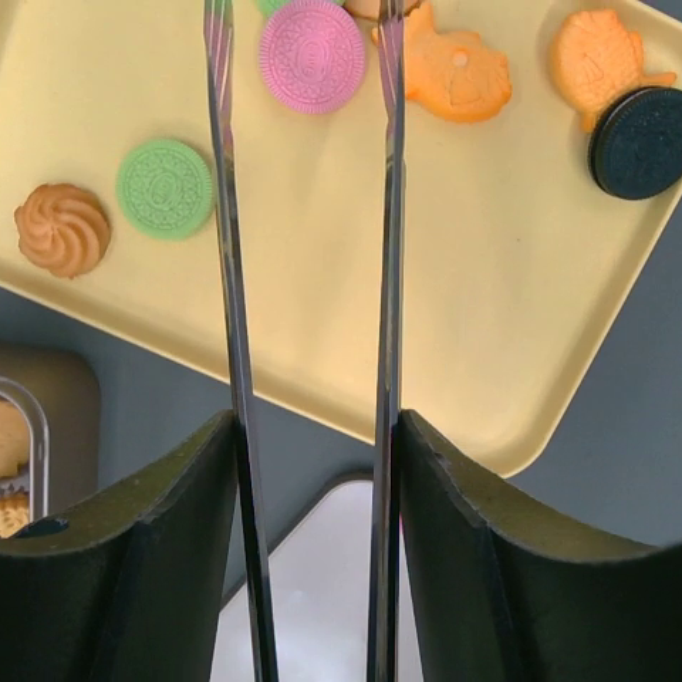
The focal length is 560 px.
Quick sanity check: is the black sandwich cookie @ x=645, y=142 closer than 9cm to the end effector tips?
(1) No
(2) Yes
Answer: (1)
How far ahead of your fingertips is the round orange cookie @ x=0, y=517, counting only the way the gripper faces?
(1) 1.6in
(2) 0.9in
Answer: (2)
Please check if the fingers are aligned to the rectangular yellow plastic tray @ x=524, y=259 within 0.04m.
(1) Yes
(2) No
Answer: (2)
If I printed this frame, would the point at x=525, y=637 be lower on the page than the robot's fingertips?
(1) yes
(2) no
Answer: (1)
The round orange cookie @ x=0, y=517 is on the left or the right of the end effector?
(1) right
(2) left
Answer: (2)
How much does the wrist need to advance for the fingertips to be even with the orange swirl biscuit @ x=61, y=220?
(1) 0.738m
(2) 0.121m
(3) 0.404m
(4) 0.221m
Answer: (2)
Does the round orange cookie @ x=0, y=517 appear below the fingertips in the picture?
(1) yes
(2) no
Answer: (1)
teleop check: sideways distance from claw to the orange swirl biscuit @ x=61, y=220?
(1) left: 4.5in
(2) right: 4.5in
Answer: (1)
